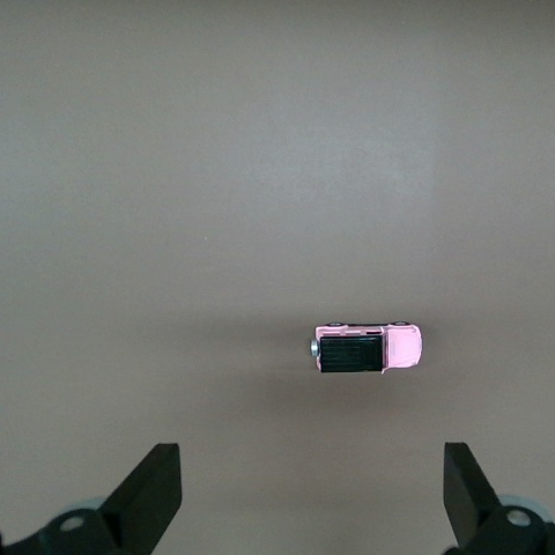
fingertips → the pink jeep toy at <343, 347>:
13 inches
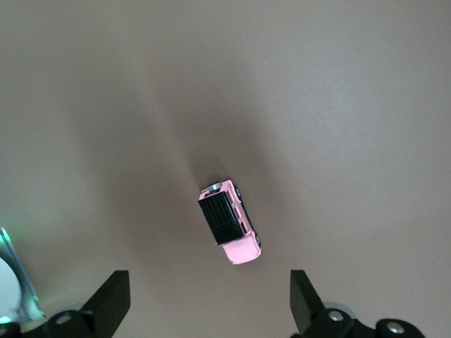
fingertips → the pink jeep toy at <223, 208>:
8 inches
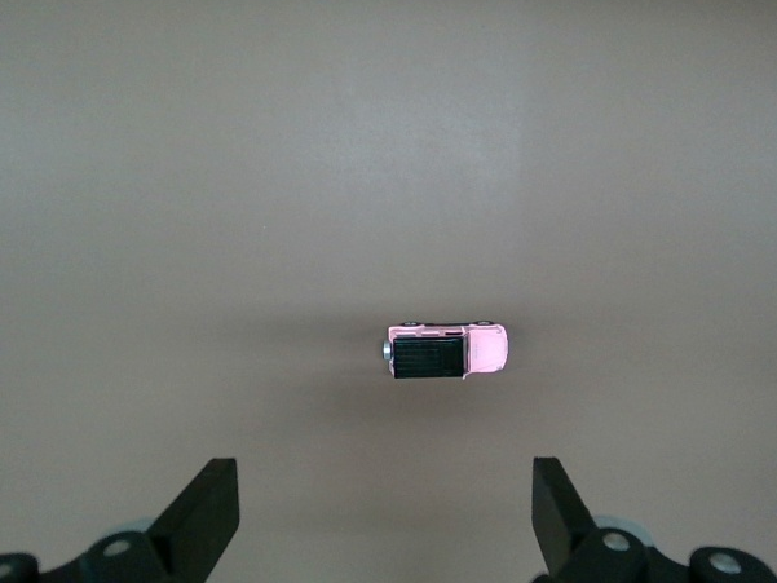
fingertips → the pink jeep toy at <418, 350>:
13 inches
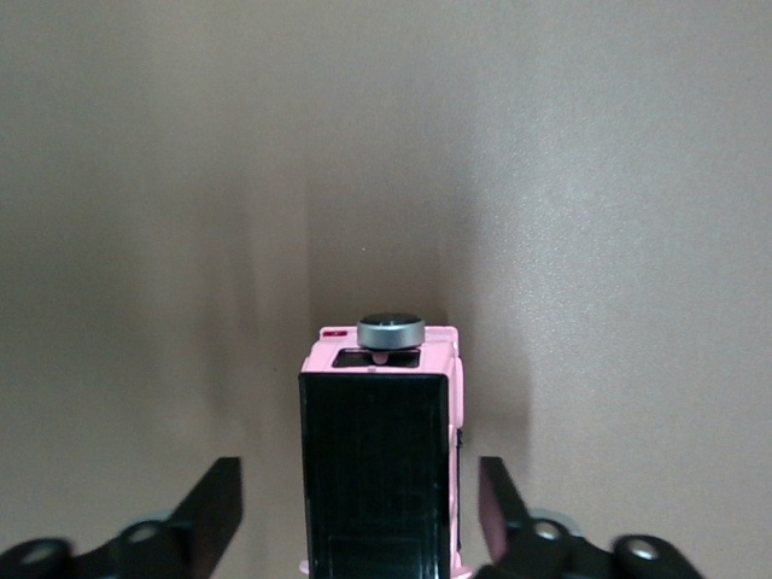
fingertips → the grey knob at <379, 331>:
2 inches
